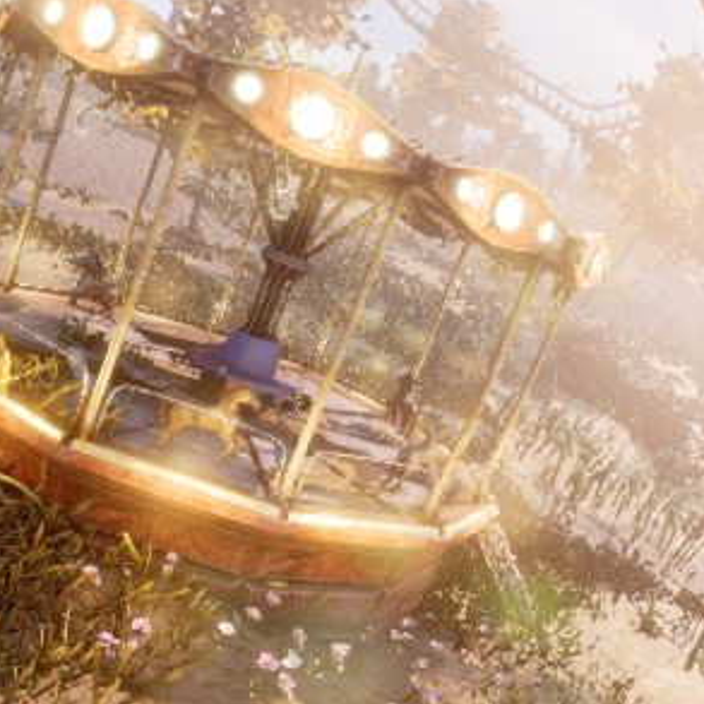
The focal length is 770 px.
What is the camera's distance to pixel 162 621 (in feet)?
23.0

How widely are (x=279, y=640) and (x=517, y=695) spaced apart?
322cm

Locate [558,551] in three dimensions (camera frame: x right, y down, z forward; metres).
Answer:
(3.98, 3.82, 14.01)

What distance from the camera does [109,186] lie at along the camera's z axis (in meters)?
29.6

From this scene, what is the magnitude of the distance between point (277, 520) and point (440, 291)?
2857 centimetres

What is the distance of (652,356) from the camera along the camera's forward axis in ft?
134

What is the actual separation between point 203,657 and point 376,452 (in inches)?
210

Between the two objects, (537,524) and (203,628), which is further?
(537,524)

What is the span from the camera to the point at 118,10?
23.2ft

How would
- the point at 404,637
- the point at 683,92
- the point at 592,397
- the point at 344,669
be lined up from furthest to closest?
1. the point at 683,92
2. the point at 592,397
3. the point at 404,637
4. the point at 344,669

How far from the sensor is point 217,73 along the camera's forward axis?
6.71m

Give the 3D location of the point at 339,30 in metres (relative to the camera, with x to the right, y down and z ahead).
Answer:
(-0.29, -16.45, 41.20)

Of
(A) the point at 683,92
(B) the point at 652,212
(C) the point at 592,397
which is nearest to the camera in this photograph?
(C) the point at 592,397

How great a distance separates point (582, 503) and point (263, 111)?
1378cm

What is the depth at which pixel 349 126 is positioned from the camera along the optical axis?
22.2ft

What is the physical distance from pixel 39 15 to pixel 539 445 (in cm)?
1665

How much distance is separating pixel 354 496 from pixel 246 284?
15.4 metres

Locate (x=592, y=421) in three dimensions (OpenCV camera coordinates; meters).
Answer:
(8.84, 2.59, 26.95)

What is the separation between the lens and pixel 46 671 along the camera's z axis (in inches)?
209

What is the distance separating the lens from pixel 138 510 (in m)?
7.75

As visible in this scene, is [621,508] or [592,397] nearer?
[621,508]

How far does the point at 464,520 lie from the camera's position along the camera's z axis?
30.0 feet
